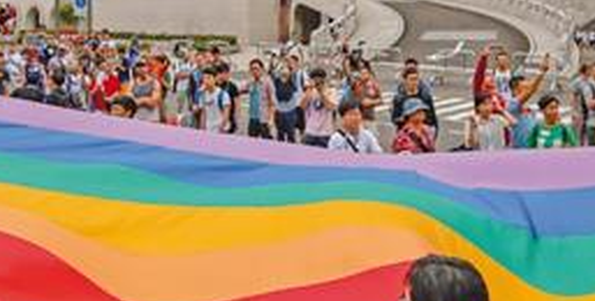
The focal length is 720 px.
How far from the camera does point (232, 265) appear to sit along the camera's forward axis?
9.16ft

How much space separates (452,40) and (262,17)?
897 cm

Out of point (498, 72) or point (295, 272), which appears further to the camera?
point (498, 72)

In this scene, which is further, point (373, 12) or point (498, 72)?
point (373, 12)

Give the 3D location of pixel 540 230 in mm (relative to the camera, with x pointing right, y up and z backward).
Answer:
(1038, -338, -3024)

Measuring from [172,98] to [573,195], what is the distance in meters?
13.0

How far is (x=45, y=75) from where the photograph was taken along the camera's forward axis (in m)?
13.7

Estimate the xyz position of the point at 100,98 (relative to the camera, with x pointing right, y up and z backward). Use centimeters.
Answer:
(-261, 73, -996)

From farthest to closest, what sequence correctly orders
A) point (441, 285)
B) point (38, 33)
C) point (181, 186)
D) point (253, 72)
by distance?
point (38, 33) > point (253, 72) > point (181, 186) > point (441, 285)

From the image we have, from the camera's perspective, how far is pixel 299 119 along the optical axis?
892cm

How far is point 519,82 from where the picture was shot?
830cm

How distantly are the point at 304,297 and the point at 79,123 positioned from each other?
10.6ft

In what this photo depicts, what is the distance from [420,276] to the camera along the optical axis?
1926 millimetres

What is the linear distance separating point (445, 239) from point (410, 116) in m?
2.85

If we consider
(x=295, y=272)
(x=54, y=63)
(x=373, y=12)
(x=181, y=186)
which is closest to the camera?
(x=295, y=272)

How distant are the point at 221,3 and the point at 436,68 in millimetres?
12242

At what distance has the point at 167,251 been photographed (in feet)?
9.62

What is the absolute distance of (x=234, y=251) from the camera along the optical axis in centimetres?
288

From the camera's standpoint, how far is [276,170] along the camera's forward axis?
12.3ft

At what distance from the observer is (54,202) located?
3.35 metres

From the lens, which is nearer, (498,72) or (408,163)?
(408,163)

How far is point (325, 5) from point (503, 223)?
24.8m

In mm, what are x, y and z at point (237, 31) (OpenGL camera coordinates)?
(-2361, 4818, -28884)
